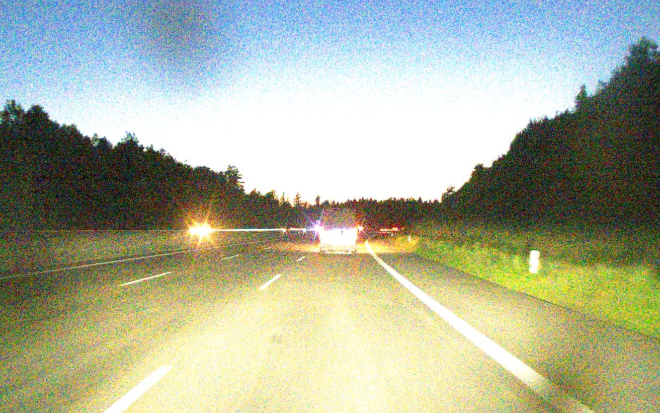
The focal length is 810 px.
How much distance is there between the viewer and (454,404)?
24.0ft

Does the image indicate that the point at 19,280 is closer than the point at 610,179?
Yes

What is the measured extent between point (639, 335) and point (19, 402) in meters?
9.33

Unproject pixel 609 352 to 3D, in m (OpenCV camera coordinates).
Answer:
(3.73, 1.85, 10.70)

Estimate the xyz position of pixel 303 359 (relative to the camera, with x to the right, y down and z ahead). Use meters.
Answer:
(-0.32, 1.76, 9.79)

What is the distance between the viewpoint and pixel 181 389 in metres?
7.83

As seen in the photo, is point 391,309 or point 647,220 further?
point 647,220

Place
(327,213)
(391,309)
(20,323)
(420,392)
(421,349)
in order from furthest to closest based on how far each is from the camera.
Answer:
(327,213) → (391,309) → (20,323) → (421,349) → (420,392)

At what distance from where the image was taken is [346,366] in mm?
9231

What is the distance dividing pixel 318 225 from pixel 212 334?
30.5 meters

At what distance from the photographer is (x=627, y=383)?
331 inches

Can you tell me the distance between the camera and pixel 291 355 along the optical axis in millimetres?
10044

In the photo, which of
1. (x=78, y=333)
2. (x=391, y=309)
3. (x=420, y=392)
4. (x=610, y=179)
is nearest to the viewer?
(x=420, y=392)

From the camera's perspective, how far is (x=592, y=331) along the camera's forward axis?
42.8 feet

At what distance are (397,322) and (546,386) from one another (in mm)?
5704

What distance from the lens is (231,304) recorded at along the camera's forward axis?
16.6m

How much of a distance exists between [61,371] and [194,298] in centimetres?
940

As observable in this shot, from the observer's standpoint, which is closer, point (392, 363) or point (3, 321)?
point (392, 363)

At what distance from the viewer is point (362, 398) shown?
7492mm

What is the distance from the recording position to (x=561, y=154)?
214 ft

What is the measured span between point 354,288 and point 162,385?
13.8m

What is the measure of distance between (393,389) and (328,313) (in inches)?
290

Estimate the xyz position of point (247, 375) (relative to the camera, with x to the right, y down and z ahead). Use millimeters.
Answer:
(-867, 1702, 8582)
